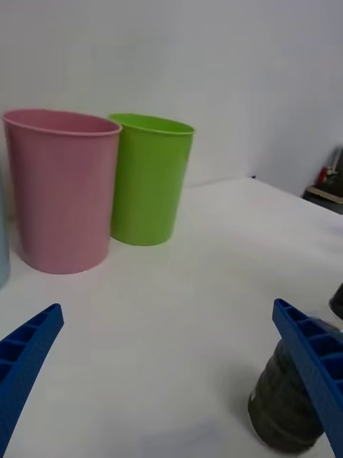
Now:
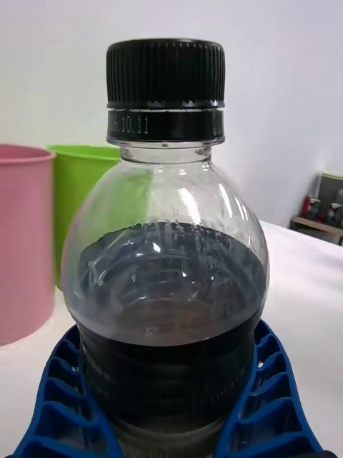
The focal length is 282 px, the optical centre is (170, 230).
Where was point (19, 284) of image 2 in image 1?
[91, 230]
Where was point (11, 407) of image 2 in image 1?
[92, 313]
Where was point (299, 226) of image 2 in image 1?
[312, 196]
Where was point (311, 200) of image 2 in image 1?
[328, 172]
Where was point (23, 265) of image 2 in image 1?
[95, 216]
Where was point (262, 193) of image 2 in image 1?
[281, 163]
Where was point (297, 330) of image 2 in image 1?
[299, 282]
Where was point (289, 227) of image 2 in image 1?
[302, 196]
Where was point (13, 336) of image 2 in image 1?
[83, 269]
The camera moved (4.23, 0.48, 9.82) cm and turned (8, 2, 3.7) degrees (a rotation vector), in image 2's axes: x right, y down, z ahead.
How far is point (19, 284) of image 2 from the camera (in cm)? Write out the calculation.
In image 1: (91, 230)
Lens distortion: small
Corrected for the turn = (91, 230) rotated by (-8, -2, -3.7) degrees = (81, 275)
Parallax in x = 81 − 19 = 62 px
Pixels from centre = 81 − 170 = -89 px
Depth = (focal length × move right − pixels from centre × move ahead) / parallax = (282 × 4.23 − (-89) × 9.82) / 62 = (1192.86 − (-873.98)) / 62 = 2066.84 / 62 = 33.3 cm
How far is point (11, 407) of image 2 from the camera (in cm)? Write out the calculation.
In image 1: (92, 313)
Lens distortion: small
Corrected for the turn = (92, 313) rotated by (-8, -2, -3.7) degrees = (84, 365)
Parallax in x = 84 − 11 = 73 px
Pixels from centre = 84 − 170 = -86 px
Depth = (focal length × move right − pixels from centre × move ahead) / parallax = (282 × 4.23 − (-86) × 9.82) / 73 = (1192.86 − (-844.52)) / 73 = 2037.38 / 73 = 27.9 cm
